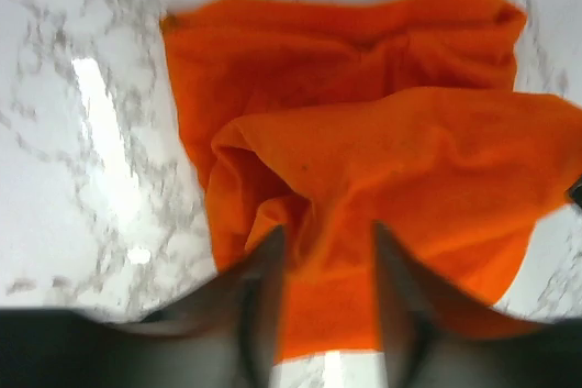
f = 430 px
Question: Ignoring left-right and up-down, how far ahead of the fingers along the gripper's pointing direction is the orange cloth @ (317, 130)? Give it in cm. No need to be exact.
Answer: Around 6 cm forward.

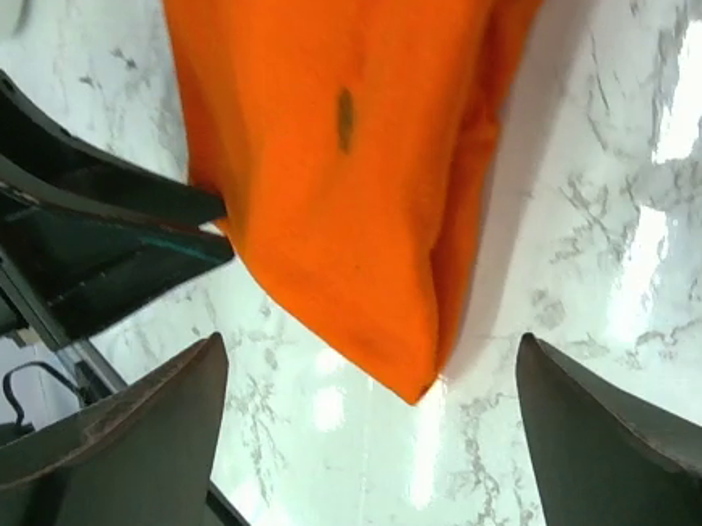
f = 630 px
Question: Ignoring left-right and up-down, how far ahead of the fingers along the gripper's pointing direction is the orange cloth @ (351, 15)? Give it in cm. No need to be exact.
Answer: Around 10 cm forward.

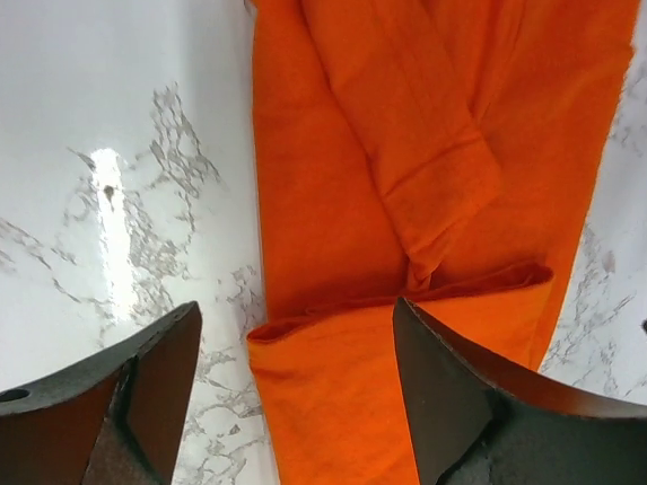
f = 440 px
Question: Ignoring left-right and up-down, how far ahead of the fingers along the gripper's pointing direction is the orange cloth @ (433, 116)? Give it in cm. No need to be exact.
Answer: Around 10 cm forward.

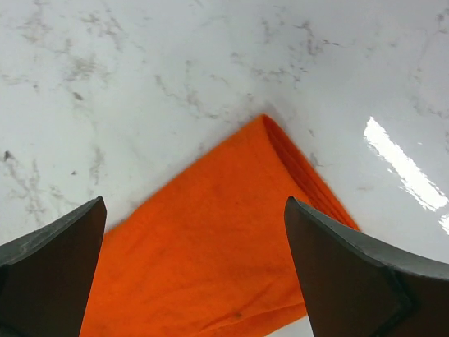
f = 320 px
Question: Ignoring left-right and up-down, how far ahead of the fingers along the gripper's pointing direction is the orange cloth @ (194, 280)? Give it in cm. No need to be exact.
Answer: Around 3 cm forward.

